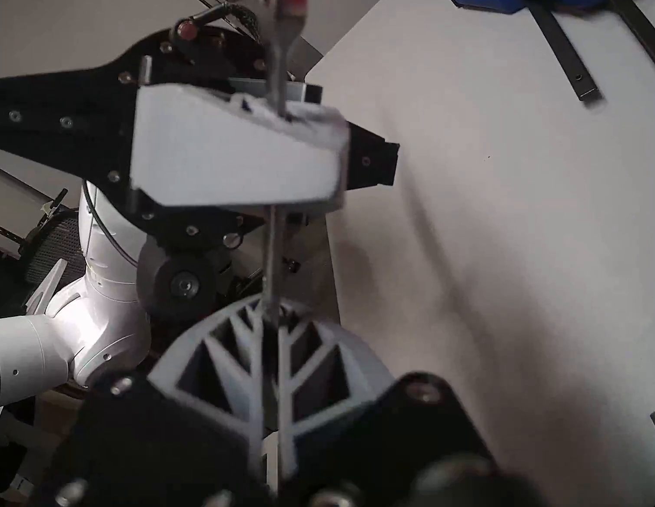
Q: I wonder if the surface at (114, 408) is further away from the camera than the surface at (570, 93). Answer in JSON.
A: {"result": false}
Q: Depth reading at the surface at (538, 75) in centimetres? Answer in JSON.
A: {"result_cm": 29.3}
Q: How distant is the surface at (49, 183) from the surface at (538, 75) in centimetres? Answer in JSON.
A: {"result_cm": 298.6}
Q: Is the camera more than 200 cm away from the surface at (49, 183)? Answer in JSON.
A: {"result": true}
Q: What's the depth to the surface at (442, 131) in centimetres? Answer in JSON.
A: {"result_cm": 34.5}
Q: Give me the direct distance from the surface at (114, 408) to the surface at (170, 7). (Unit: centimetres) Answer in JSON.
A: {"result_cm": 229.6}
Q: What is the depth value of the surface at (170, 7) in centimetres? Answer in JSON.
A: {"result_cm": 185.4}
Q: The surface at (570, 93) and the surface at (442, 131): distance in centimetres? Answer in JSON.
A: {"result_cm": 10.3}
